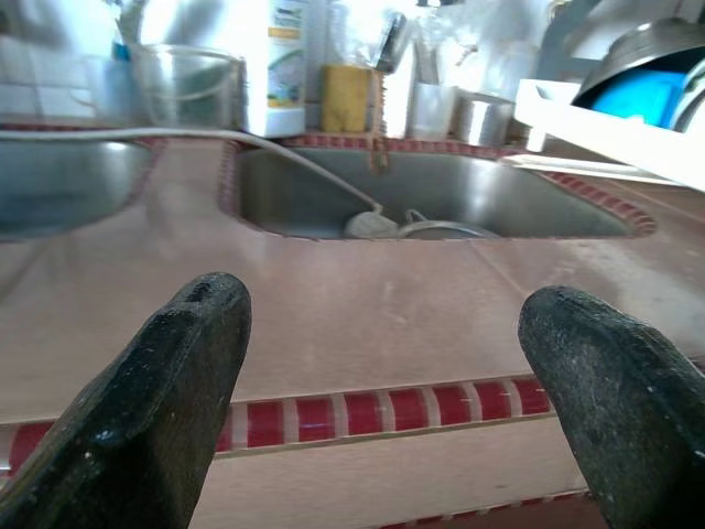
> Figure out whether point x=575, y=280 or point x=107, y=96 is nearer the camera.
Point x=575, y=280.
> Distance between point x=592, y=369 and point x=575, y=280 please
Approximately 25.1 cm.
> Looking at this photo, what's the depth of point x=607, y=290?
Approximately 29.4 cm.
> How far from the camera would you say point x=592, y=369 is?
Approximately 7.7 cm.
> Tell me how far it is between point x=607, y=290 and point x=590, y=133.
Approximately 29.8 cm.
> Measured from the camera, is point x=568, y=308 farther than point x=277, y=465? (yes/no)
No.
